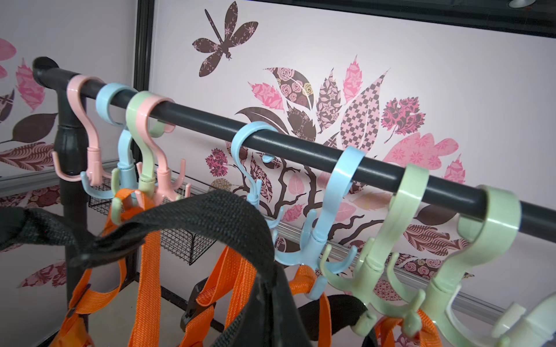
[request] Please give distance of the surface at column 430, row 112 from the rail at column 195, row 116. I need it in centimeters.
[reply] 49.2
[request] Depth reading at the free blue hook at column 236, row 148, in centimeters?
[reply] 16.5
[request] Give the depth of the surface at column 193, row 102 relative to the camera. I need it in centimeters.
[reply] 60.3
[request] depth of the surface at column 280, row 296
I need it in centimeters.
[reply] 7.3
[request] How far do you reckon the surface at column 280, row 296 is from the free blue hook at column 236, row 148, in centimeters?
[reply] 11.4
